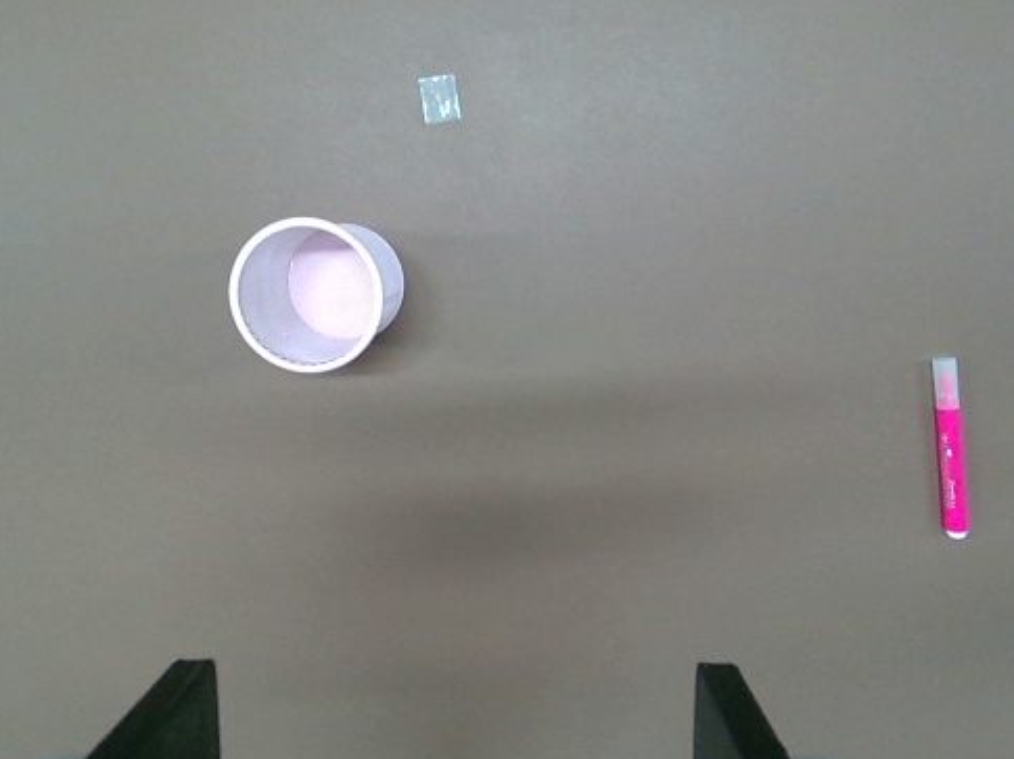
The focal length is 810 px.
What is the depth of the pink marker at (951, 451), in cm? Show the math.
Physical size ~ 13.5 cm
Opposite edges: (944, 357), (958, 539)
Size in pixels = sqrt((958 - 944)**2 + (539 - 357)**2) = 183 px
Distance = focal length * physical size / size in pixels = 810 * 13.5 / 183 = 59.8 cm
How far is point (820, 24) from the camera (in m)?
0.515
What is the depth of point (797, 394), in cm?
57.2
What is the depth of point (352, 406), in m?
0.588
